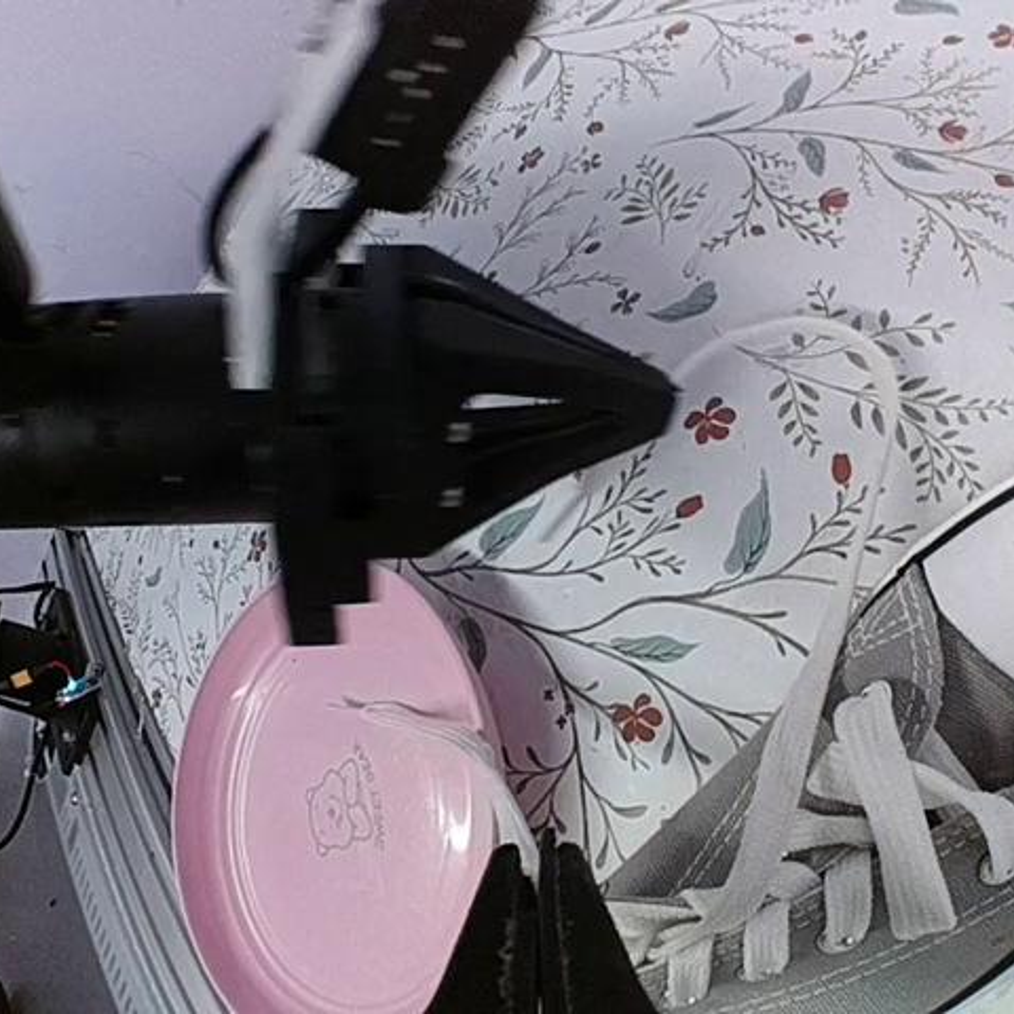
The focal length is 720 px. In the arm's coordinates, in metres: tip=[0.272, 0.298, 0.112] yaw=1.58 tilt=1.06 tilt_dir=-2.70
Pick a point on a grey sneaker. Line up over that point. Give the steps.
Grey sneaker: pixel (951, 791)
Going straight down, the gripper lands at: (708, 853)
Error right in the image ~ 0.053 m
Error up in the image ~ 0.006 m
Image right, in the arm's axes = (cos(yaw), sin(yaw)) = (cos(1.58), sin(1.58)) = (-0.009, 1.000)
Image up, in the arm's axes = (-sin(yaw), cos(yaw)) = (-1.000, -0.009)
Move = error right * image right + error up * image up = 0.053 * (-0.009, 1.000) + 0.006 * (-1.000, -0.009) = (-0.006, 0.053) m
Goal = tip + move = (0.272, 0.298) + (-0.006, 0.053) = (0.266, 0.351) m
Distance to move = sqrt((-0.006)**2 + 0.053**2) = 0.053 m
Lined up before moving (within 0.02 m)? 0.053 >= 0.02, so no
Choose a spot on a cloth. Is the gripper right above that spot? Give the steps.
Cloth: pixel (955, 178)
Going straight down, the gripper lands at: (708, 853)
Error right in the image ~ 0.105 m
Error up in the image ~ 0.187 m
Image right, in the arm's axes = (cos(yaw), sin(yaw)) = (cos(1.58), sin(1.58)) = (-0.009, 1.000)
Image up, in the arm's axes = (-sin(yaw), cos(yaw)) = (-1.000, -0.009)
Move = error right * image right + error up * image up = 0.105 * (-0.009, 1.000) + 0.187 * (-1.000, -0.009) = (-0.188, 0.103) m
Goal = tip + move = (0.272, 0.298) + (-0.188, 0.103) = (0.084, 0.401) m
Distance to move = sqrt((-0.188)**2 + 0.103**2) = 0.214 m
Lined up (within 0.02 m)? 0.214 >= 0.02, so no
